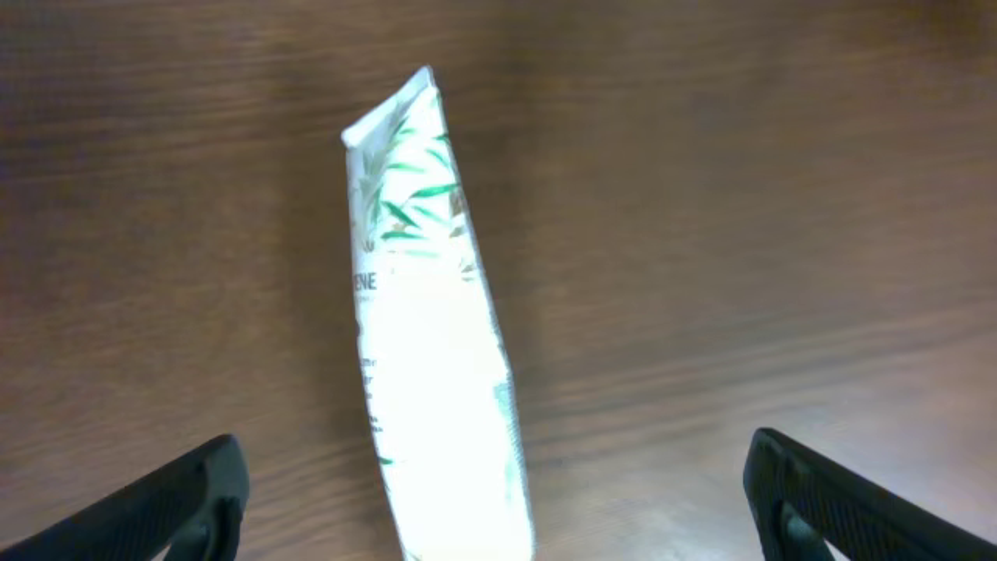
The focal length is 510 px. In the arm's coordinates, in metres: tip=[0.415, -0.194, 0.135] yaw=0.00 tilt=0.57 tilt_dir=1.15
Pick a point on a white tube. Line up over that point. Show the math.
White tube: at (433, 363)
Where the gripper would land: (435, 391)
Gap right in the image ≈ -0.001 m
Gap up in the image ≈ 0.010 m
Image right, in the arm's axes = (cos(yaw), sin(yaw)) = (cos(0.00), sin(0.00)) = (1.000, 0.000)
Image up, in the arm's axes = (-sin(yaw), cos(yaw)) = (0.000, 1.000)
Move = gap right * image right + gap up * image up = -0.001 * (1.000, 0.000) + 0.010 * (0.000, 1.000) = (-0.001, 0.010) m
Target = tip + move = (0.415, -0.194) + (-0.001, 0.010) = (0.414, -0.184) m
Length of the move = sqrt((-0.001)^2 + 0.010^2) = 0.010 m
Lined up to begin with (within 0.02 m)? 0.010 < 0.02, so yes
